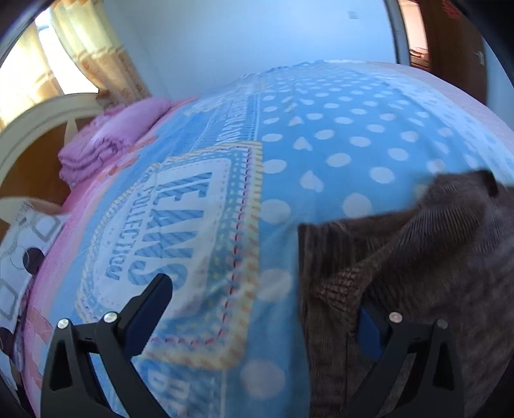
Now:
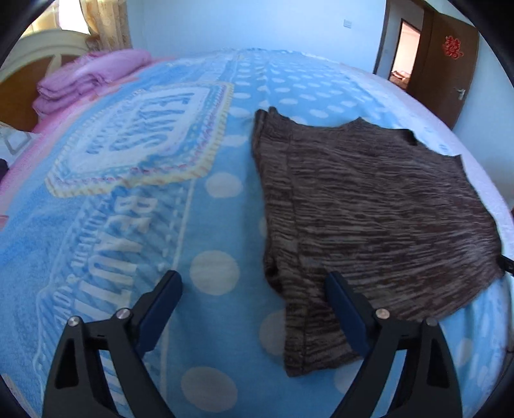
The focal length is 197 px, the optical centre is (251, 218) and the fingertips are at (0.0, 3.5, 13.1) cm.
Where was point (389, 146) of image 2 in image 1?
[480, 220]
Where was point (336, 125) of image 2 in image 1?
[410, 200]
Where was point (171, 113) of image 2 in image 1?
[188, 216]
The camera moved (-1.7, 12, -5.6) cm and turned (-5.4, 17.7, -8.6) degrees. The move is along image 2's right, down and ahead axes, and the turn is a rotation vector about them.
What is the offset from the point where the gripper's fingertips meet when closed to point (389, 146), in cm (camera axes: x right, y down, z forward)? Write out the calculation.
Same point in image 1: (480, 220)
Lens distortion: too large to triangulate
Depth by eye ≈ 21.0 cm
Right of the camera ≈ 19.3 cm
Down from the camera ≈ -10.0 cm
From the fingertips = (right, down, depth) − fingertips = (19.3, -10.0, 21.0) − (0.0, 3.5, 13.1) = (19.3, -13.5, 7.9) cm
Between the fingers? no
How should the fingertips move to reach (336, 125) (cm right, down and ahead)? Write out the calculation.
Same point in image 1: (410, 200)
Lens distortion: too large to triangulate
Depth by eye ≈ 25.2 cm
Right of the camera ≈ 12.9 cm
Down from the camera ≈ -14.1 cm
From the fingertips = (right, down, depth) − fingertips = (12.9, -14.1, 25.2) − (0.0, 3.5, 13.1) = (12.9, -17.6, 12.1) cm
Between the fingers? no
